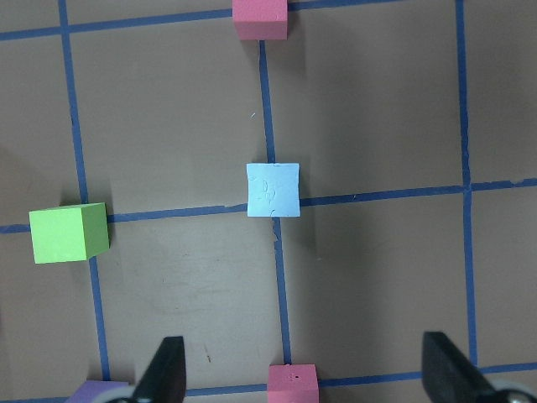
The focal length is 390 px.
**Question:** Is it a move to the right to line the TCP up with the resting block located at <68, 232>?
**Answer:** No

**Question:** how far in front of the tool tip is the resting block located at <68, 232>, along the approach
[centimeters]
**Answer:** 27.6

